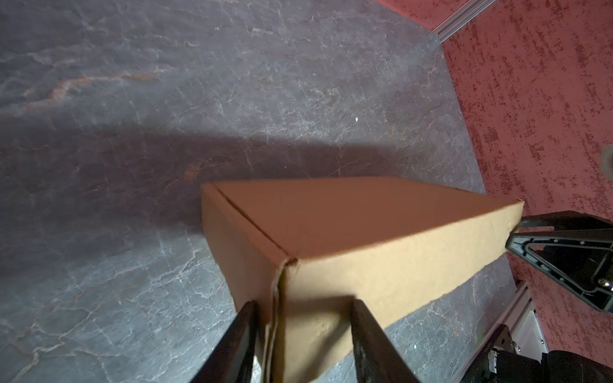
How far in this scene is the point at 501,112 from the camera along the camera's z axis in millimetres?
599

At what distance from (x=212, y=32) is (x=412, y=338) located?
485mm

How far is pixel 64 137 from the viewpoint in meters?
0.174

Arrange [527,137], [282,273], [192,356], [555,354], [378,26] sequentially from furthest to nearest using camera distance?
[527,137] → [378,26] → [555,354] → [192,356] → [282,273]

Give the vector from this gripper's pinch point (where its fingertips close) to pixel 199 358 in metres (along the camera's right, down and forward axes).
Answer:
(-0.091, 0.088, 0.095)

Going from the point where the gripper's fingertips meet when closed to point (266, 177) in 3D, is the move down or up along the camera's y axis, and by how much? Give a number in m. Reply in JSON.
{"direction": "up", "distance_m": 0.065}

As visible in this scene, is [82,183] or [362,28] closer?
[82,183]

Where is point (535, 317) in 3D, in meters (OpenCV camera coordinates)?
(0.620, 0.319, 0.576)

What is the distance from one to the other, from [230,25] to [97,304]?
0.310m

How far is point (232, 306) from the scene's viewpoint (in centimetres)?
21.1

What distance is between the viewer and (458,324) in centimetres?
39.8

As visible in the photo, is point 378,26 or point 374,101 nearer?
point 374,101

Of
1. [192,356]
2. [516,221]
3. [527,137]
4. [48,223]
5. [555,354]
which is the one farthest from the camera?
[527,137]

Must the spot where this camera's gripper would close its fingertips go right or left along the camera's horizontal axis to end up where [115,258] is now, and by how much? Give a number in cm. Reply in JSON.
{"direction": "left", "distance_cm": 15.3}

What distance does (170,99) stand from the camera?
0.730 ft

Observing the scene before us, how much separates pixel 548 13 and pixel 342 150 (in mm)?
641

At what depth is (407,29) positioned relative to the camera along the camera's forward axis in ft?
1.815

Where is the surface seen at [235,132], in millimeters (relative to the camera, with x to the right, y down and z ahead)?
(-80, -63, 252)

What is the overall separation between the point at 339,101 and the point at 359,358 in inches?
13.43

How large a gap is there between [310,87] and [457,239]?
274 millimetres

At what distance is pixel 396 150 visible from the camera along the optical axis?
0.413 meters

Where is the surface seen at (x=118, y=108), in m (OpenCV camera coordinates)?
(-0.170, -0.070, 0.197)

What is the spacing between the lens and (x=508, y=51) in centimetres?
57.4

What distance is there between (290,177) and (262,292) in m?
0.201

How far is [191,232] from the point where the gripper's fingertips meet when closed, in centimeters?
15.6

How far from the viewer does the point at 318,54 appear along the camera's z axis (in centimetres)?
35.5

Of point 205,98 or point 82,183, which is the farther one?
point 205,98
